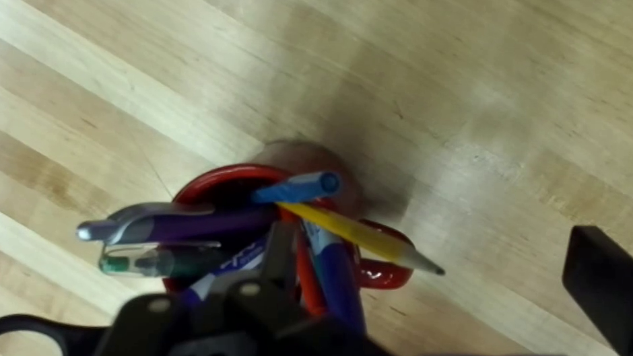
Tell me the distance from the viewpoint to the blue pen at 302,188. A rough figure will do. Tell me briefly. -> Roughly 191 mm.
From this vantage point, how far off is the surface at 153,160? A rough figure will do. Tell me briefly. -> It's 299 mm away.
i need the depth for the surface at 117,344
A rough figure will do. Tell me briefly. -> Looks like 95 mm.
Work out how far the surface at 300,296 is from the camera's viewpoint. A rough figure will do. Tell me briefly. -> Close to 200 mm.
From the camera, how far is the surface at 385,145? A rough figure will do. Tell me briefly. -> The surface at 385,145 sits about 271 mm away.
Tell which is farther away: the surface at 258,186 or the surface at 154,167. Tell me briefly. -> That's the surface at 154,167.
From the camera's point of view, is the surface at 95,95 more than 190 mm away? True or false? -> True.
